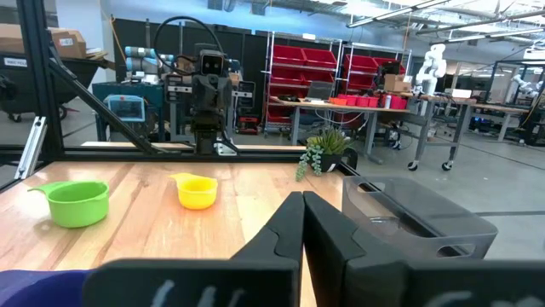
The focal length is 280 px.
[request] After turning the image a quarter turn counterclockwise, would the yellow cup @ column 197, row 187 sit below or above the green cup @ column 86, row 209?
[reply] Above
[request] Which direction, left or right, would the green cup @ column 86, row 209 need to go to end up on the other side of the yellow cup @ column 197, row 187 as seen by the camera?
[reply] Right
